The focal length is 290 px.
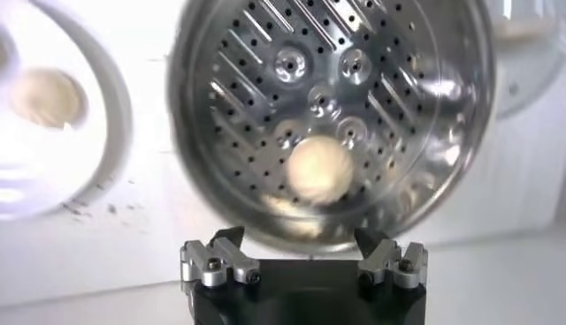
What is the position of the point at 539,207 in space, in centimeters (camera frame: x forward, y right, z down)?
(61.3, 54.2, 9.3)

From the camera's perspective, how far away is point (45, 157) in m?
0.428

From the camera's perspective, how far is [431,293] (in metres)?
0.457

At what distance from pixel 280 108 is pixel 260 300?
0.749 ft

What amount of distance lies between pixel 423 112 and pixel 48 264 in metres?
0.622

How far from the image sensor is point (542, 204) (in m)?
0.612

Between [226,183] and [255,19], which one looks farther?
[226,183]

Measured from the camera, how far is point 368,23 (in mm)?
311

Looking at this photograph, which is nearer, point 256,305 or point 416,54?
point 256,305

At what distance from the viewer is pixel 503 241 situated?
1.881 ft

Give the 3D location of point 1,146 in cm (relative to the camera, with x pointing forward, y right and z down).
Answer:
(41.6, -41.2, -2.5)

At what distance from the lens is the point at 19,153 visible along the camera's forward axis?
0.422m

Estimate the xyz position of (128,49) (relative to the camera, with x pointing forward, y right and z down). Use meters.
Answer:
(0.408, -0.224, -0.162)

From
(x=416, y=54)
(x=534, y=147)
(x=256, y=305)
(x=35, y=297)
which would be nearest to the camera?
(x=256, y=305)

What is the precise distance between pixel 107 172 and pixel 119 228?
9.8 cm

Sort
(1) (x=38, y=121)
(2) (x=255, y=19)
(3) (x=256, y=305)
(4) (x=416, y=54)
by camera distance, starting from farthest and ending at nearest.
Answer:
(1) (x=38, y=121) > (4) (x=416, y=54) > (2) (x=255, y=19) > (3) (x=256, y=305)

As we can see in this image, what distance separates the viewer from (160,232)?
0.494m

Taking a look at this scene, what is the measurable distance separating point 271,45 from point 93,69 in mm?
275

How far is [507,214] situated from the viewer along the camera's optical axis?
0.604 meters

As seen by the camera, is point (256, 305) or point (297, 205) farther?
point (297, 205)

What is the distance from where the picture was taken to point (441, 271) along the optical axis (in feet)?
1.656

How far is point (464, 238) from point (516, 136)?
0.224 metres

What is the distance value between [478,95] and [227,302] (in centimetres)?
29.6
